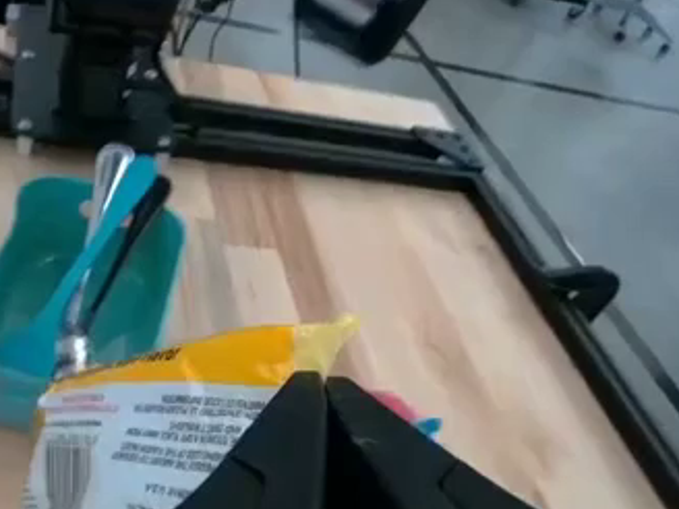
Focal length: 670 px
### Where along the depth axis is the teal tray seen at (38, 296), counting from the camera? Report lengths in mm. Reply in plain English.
The picture puts the teal tray seen at (38, 296) at a depth of 390 mm.

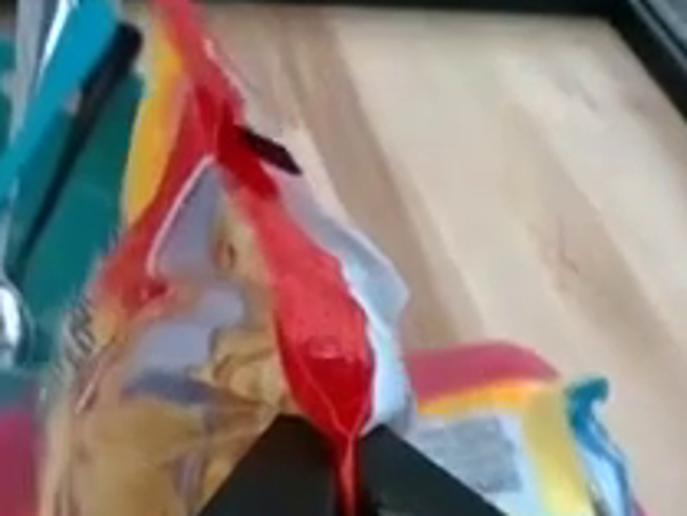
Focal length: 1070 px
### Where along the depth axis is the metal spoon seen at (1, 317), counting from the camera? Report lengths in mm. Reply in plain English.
The picture puts the metal spoon seen at (1, 317) at a depth of 355 mm.

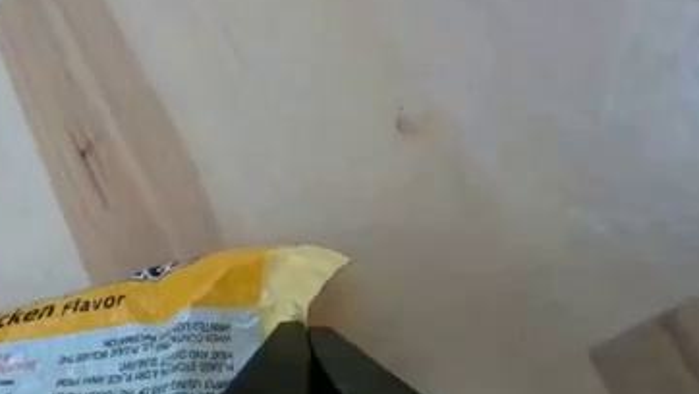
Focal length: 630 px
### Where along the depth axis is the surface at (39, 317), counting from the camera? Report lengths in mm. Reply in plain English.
The picture puts the surface at (39, 317) at a depth of 133 mm.

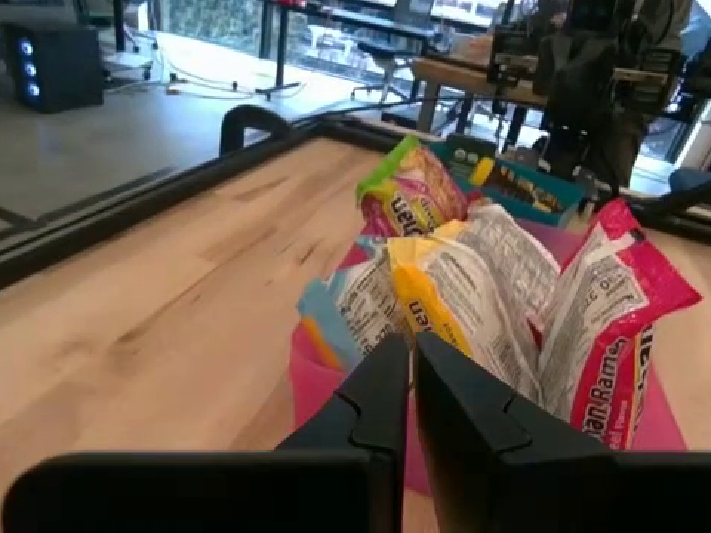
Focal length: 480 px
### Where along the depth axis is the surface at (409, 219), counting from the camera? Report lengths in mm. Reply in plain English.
The picture puts the surface at (409, 219) at a depth of 338 mm.

